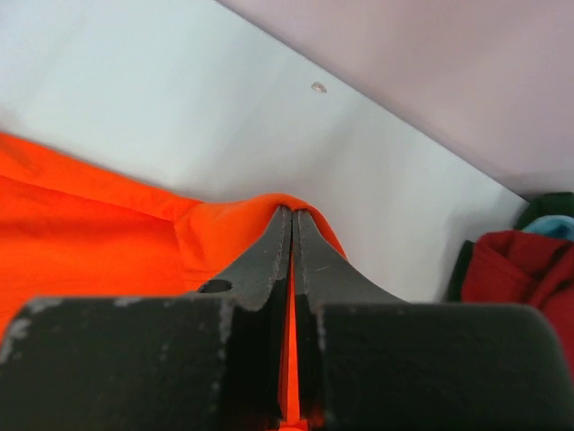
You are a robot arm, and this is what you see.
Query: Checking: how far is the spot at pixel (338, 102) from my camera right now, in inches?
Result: ~13.0 in
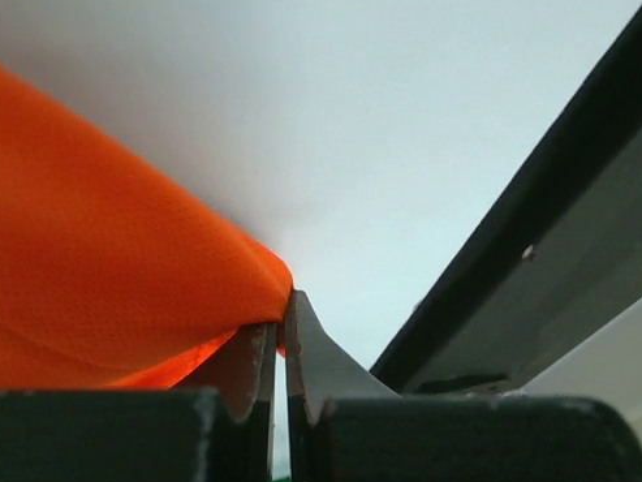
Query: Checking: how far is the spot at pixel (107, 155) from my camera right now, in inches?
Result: ~4.1 in
